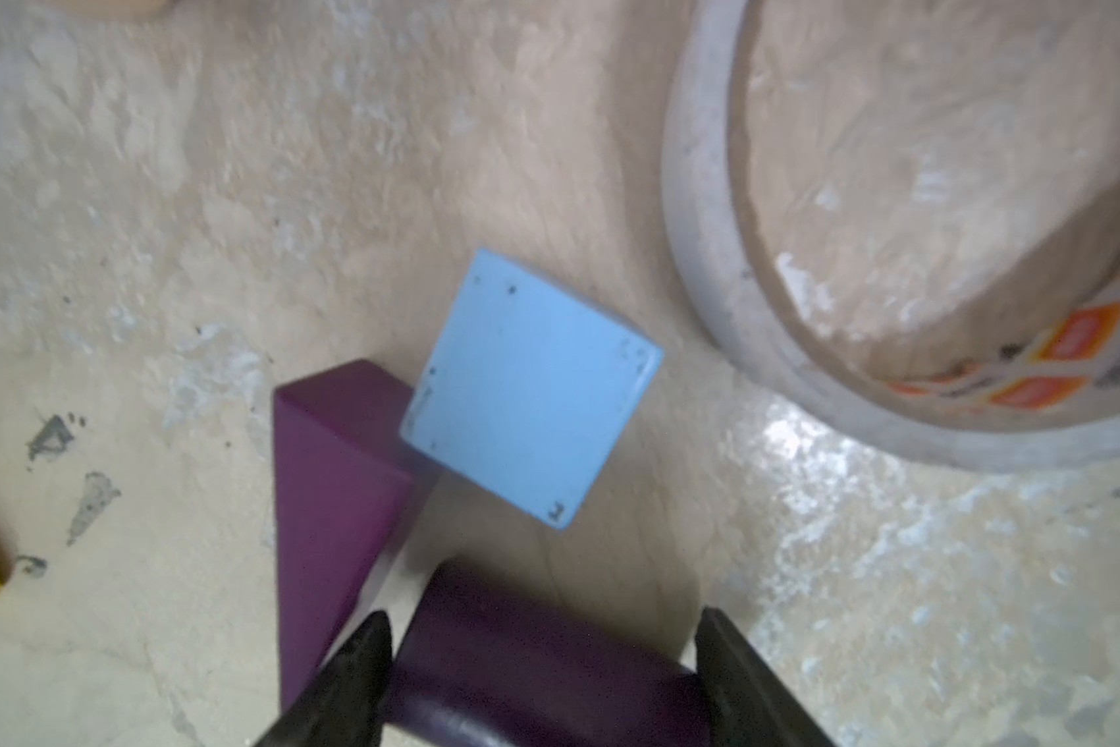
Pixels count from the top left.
(1) Planning a pinch grasp on the light blue cube at (529, 383): how wide is it?
A. 0.9 cm
B. 5.6 cm
C. 1.6 cm
D. 3.0 cm
Solution: D
(2) If I'm looking through this camera, how far away is the tape roll at (945, 239)?
A. 7.9 cm
B. 4.4 cm
Solution: A
(3) The purple wedge at (329, 493) is how far from the camera?
A. 12.5 cm
B. 38.0 cm
C. 21.8 cm
D. 7.1 cm
Solution: D
